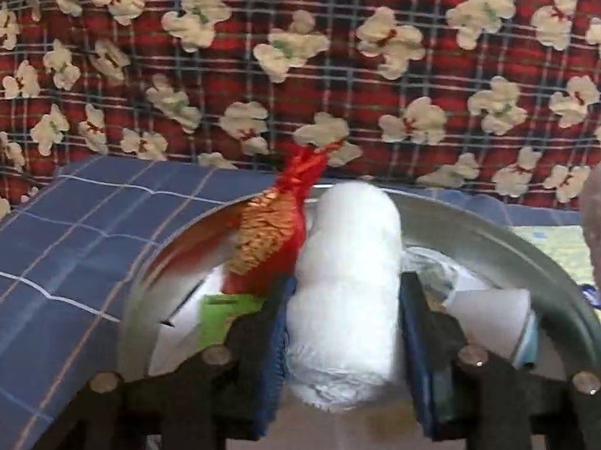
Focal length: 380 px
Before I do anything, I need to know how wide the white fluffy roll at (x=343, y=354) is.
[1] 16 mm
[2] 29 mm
[2]

